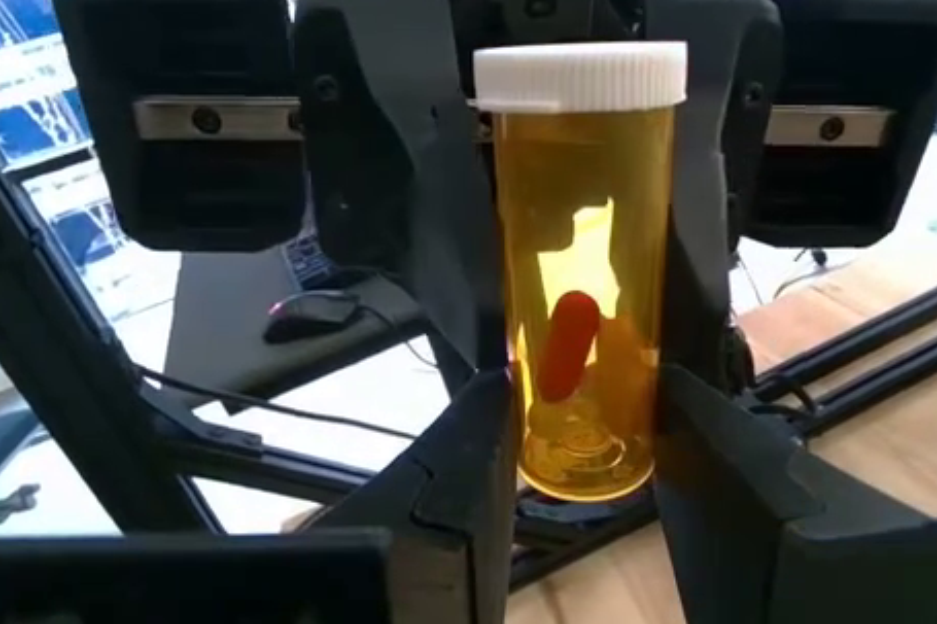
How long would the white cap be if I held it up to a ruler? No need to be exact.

About 26 mm.

